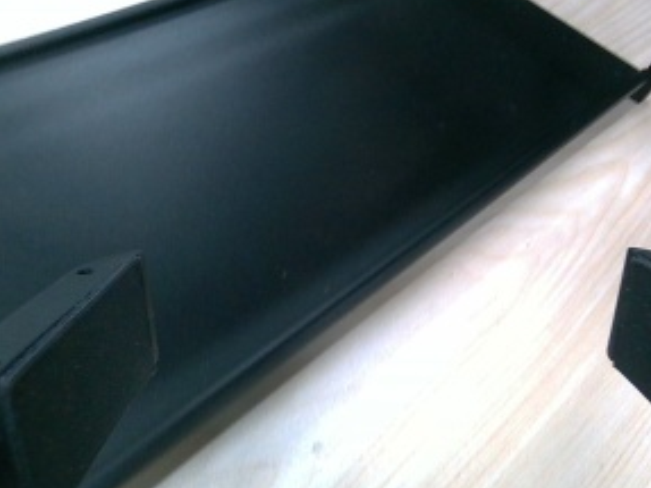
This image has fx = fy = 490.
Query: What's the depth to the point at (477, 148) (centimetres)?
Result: 26.6 cm.
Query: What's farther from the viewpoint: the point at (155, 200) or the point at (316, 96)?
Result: The point at (316, 96).
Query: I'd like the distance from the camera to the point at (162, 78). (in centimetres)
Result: 27.0 cm.
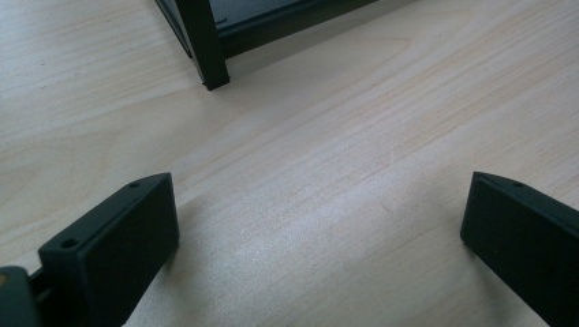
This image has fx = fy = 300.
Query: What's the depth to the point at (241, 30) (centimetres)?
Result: 15.9 cm.
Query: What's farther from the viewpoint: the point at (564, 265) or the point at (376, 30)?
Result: The point at (376, 30).
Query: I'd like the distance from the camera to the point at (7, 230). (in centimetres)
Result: 12.9 cm.
